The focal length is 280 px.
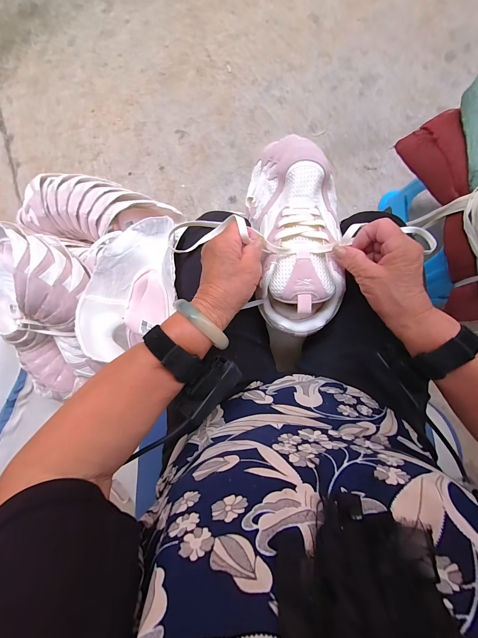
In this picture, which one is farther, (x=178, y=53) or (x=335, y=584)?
(x=178, y=53)

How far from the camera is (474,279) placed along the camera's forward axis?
45.7 cm

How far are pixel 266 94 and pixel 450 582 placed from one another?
995mm

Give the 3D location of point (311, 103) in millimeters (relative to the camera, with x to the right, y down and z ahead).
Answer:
(199, -594, 760)

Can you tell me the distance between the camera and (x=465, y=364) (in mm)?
246

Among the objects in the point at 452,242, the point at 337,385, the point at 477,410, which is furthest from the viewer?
the point at 452,242

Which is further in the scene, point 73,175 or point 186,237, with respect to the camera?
point 73,175

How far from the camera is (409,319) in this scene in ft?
0.87

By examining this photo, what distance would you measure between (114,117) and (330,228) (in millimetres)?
817

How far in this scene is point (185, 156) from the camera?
2.586 ft

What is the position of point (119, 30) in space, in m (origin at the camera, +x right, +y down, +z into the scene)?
(-0.347, -0.839, 0.803)

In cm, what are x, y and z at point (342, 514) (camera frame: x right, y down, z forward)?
(7.4, 13.9, 19.6)

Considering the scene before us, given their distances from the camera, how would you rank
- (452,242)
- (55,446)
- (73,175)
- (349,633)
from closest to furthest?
1. (349,633)
2. (55,446)
3. (452,242)
4. (73,175)

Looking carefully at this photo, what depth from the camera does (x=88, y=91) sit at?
806 mm

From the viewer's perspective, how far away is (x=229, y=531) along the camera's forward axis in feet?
0.57

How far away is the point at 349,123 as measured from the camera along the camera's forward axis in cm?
76.2

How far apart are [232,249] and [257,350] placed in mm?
157

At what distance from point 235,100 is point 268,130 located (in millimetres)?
124

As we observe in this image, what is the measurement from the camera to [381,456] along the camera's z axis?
0.23 m

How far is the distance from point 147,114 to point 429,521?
1028 millimetres

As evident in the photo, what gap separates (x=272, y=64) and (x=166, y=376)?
3.077 feet

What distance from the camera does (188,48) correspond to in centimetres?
79.3

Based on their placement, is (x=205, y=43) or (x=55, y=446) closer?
(x=55, y=446)
